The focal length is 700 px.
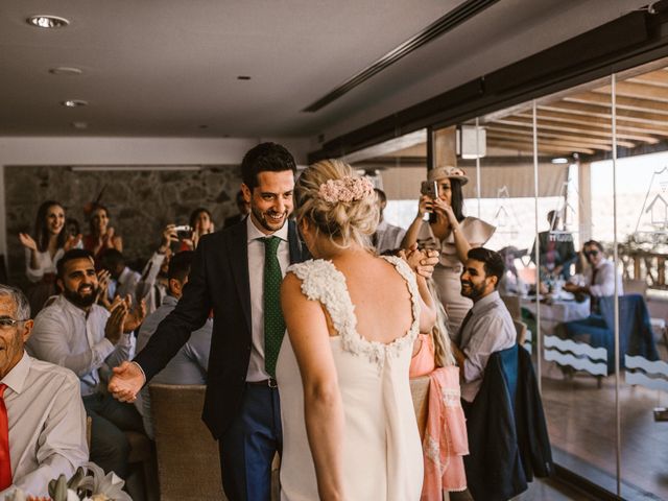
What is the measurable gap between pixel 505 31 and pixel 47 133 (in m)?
6.56

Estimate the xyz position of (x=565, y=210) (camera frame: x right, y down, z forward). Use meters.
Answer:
(1.41, -0.25, 4.31)

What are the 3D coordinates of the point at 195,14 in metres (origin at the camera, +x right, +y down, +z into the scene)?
(-0.78, -1.34, 3.98)

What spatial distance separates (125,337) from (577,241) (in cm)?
263

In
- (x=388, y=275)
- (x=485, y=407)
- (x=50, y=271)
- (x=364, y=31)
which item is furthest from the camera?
(x=50, y=271)

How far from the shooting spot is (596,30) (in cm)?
356

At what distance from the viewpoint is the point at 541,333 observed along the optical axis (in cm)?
456

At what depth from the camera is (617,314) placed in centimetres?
375

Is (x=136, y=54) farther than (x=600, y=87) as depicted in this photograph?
Yes

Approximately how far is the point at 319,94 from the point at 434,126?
55.9 inches

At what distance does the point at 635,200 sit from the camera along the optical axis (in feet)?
11.8

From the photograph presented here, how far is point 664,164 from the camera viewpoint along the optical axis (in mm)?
3381

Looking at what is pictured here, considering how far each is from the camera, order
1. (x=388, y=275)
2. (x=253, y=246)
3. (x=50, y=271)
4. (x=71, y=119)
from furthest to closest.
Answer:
(x=71, y=119) > (x=50, y=271) > (x=253, y=246) > (x=388, y=275)

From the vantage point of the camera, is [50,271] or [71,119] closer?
[50,271]

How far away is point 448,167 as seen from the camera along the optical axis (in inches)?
167

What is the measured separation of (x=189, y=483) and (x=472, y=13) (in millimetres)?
2869

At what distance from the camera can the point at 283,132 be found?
9422mm

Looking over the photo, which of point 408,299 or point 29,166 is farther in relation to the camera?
point 29,166

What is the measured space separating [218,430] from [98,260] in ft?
14.2

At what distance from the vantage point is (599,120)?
12.6ft

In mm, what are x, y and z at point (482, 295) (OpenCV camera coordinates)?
(755, 230, 3578)

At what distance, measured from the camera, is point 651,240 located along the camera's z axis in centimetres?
349

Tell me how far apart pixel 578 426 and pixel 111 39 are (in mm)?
3788
